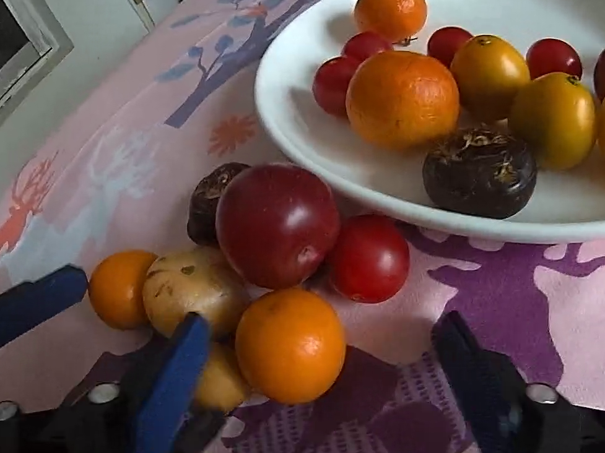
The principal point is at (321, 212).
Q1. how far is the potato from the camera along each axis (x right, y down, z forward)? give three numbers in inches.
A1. [-1.8, 0.9, 5.0]

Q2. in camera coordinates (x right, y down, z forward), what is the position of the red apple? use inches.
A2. [-0.5, 0.0, 4.2]

